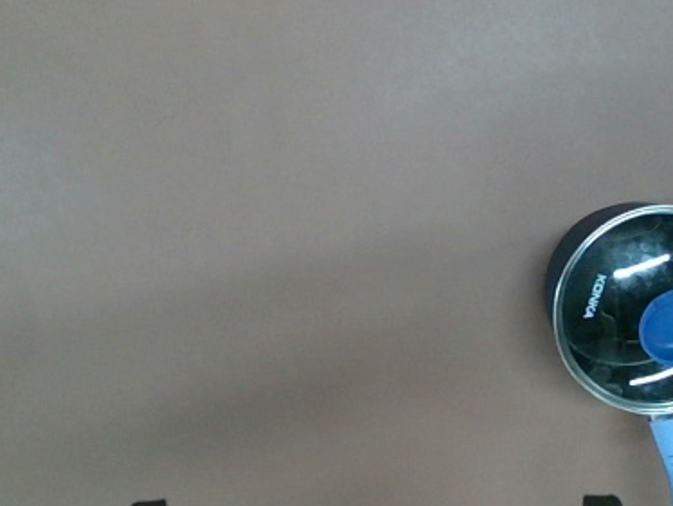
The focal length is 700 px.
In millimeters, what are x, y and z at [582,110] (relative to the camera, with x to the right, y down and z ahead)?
(214, -124, 587)

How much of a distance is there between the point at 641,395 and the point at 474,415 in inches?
6.23

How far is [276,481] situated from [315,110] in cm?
35.2

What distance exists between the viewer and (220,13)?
0.62m

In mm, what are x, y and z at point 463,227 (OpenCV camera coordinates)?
(114, -23, 618)

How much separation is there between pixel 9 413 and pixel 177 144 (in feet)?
1.01

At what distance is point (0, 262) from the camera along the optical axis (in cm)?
68.0

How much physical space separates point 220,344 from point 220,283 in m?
0.06

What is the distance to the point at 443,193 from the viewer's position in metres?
0.61

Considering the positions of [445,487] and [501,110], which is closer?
[501,110]

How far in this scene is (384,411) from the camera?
0.65 metres

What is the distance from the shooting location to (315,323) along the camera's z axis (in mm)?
649

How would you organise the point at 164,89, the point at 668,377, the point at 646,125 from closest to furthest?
the point at 668,377, the point at 646,125, the point at 164,89

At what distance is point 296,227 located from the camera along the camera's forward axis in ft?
2.09

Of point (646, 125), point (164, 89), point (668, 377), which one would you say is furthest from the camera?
point (164, 89)

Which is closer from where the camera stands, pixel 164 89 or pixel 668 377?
pixel 668 377

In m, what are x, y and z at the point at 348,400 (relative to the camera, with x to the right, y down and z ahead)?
(0.012, 0.139, 0.657)

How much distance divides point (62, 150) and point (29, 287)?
13.1 centimetres

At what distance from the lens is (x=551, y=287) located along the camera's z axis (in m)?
0.57

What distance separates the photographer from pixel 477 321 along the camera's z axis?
629mm

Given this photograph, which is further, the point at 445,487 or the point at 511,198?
the point at 445,487

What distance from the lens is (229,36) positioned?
61.9cm

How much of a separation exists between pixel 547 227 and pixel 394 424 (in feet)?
0.76
